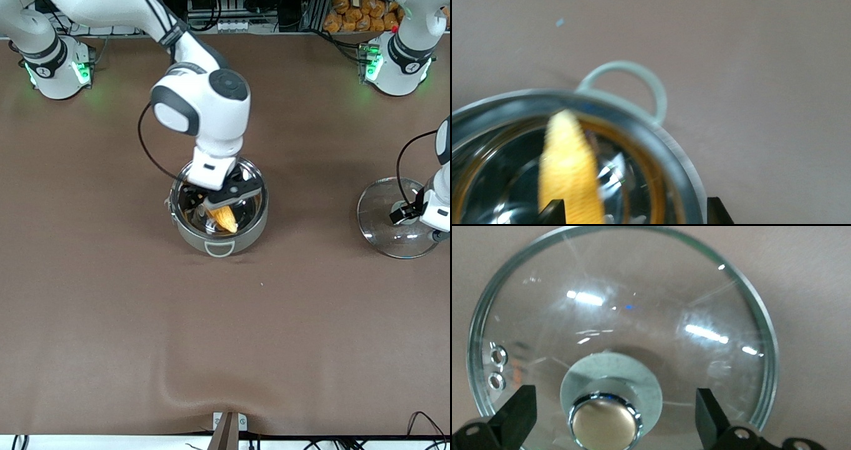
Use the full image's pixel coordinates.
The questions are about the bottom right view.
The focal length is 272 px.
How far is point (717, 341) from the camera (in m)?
0.208
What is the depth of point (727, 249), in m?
0.194
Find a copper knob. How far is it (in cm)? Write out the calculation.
Location: (606, 424)
Endpoints: (572, 437), (643, 365)
Size in pixels = √((643 − 572)² + (437 − 365)²) = 101 px
True size ≈ 6.2 cm
Depth = focal length × true size / size in pixels = 272 × 6.2 / 101 = 16.7 cm
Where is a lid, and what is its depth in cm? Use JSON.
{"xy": [618, 289], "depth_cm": 20.4}
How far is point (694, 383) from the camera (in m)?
0.217
